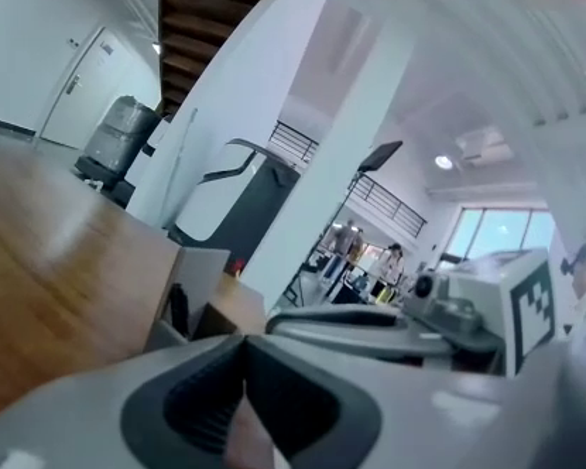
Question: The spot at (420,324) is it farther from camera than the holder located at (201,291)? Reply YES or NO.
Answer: NO.

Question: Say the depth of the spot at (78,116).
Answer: About 1.99 meters.

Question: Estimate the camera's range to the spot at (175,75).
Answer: About 2.15 meters.

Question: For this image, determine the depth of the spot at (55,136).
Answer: About 1.76 meters.

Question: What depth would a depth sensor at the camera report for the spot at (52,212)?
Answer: About 0.26 meters.

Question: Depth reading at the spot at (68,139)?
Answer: About 2.01 meters.

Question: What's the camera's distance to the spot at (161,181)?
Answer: About 1.11 meters.

